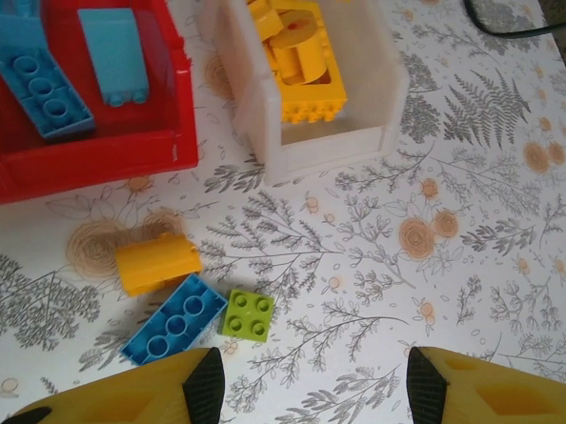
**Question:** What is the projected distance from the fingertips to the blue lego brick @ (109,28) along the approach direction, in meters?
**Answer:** 0.196

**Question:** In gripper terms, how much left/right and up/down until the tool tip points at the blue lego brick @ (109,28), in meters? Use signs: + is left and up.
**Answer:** [0.129, 0.085]

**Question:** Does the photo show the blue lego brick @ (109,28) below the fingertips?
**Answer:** no

